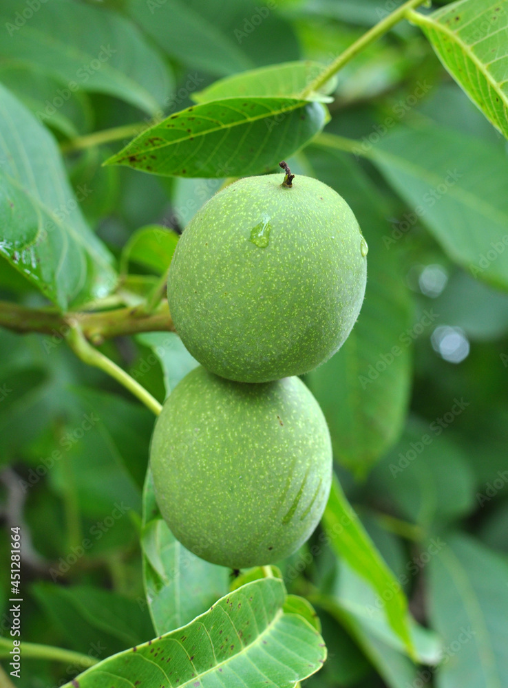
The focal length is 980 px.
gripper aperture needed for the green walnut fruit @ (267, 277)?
Somewhere near 4.4 cm.
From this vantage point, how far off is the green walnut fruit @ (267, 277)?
Depth: 19.5 cm.
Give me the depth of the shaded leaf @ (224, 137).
Roughly 22.5 cm from the viewpoint.
